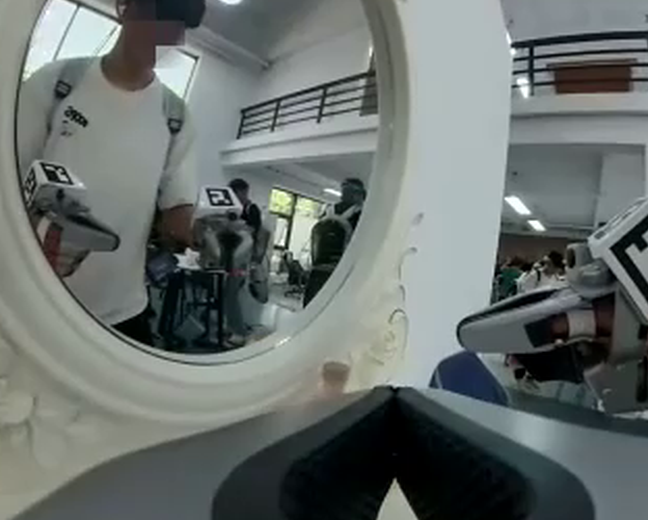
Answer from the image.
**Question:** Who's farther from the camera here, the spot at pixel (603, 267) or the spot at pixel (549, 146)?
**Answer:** The spot at pixel (549, 146)

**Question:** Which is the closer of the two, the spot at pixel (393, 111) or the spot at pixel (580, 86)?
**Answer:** The spot at pixel (393, 111)

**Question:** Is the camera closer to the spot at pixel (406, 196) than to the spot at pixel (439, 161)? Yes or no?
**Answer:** Yes

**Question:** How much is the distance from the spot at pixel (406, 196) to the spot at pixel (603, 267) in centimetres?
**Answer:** About 32.2 centimetres

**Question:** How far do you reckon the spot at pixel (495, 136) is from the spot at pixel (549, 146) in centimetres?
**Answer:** About 250.1 centimetres

